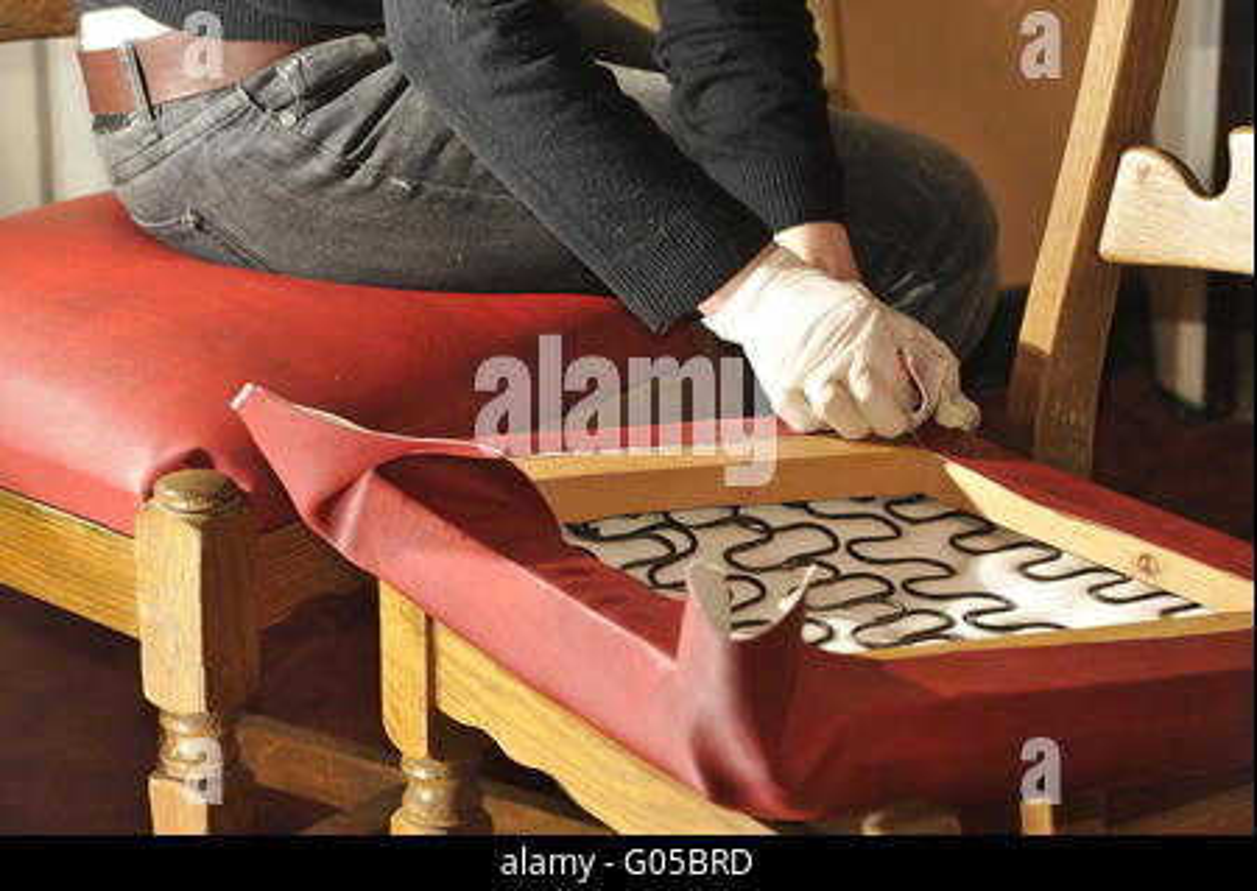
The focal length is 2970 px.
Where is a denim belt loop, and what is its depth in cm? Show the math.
Position in the image: (138, 87)
Opposite edges: (127, 43), (155, 141)
Size in the image = √((155 - 127)² + (141 - 43)²) = 102 px
True size ≈ 6.0 cm
Depth = focal length × true size / size in the image = 2970 × 6.0 / 102 = 174.7 cm
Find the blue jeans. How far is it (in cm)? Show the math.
Position in the image: (456, 216)
Opposite edges: (104, 157), (993, 233)
Size in the image = √((993 - 104)² + (233 - 157)²) = 892 px
True size ≈ 51.1 cm
Depth = focal length × true size / size in the image = 2970 × 51.1 / 892 = 170.1 cm
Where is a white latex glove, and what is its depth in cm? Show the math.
Position in the image: (842, 356)
Opposite edges: (730, 300), (979, 423)
Size in the image = √((979 - 730)² + (423 - 300)²) = 278 px
True size ≈ 14.0 cm
Depth = focal length × true size / size in the image = 2970 × 14.0 / 278 = 149.6 cm
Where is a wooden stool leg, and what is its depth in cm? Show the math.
Position in the image: (199, 649)
Opposite edges: (194, 470), (202, 833)
Size in the image = √((202 - 194)² + (833 - 470)²) = 363 px
True size ≈ 18.3 cm
Depth = focal length × true size / size in the image = 2970 × 18.3 / 363 = 149.7 cm
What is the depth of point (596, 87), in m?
1.589
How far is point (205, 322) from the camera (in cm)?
158.8
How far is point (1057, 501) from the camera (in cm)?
138.1
